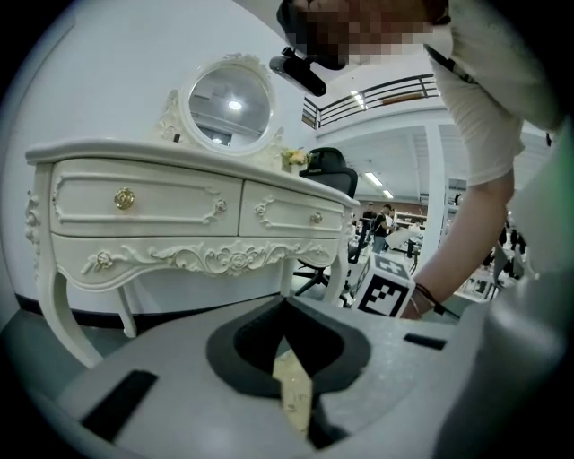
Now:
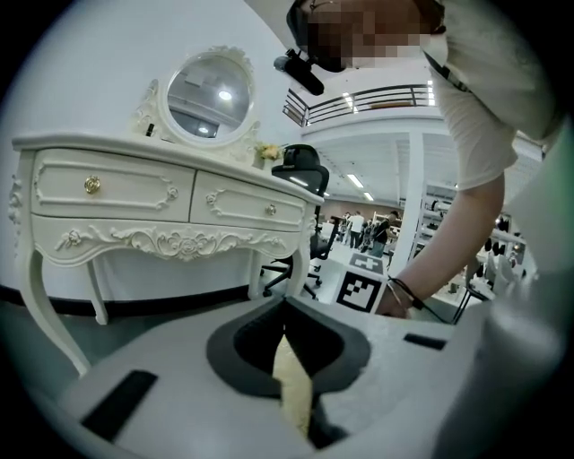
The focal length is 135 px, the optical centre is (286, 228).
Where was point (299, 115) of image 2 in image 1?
[310, 117]
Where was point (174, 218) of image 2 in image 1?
[222, 232]
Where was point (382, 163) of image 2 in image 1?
[400, 159]
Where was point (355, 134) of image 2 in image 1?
[370, 132]
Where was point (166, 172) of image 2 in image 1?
[212, 183]
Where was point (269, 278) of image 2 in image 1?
[299, 284]
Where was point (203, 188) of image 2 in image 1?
[251, 199]
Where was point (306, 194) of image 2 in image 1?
[345, 199]
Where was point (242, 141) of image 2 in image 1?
[269, 148]
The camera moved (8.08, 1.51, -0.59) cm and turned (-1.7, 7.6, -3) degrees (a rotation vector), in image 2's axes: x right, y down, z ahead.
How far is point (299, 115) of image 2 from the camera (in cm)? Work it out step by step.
Same point in image 1: (310, 117)
Lens distortion: too large to triangulate
Estimated depth ≈ 297.9 cm
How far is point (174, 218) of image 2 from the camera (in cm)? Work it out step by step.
Same point in image 1: (222, 232)
Lens distortion: too large to triangulate
Estimated depth ≈ 24.1 cm
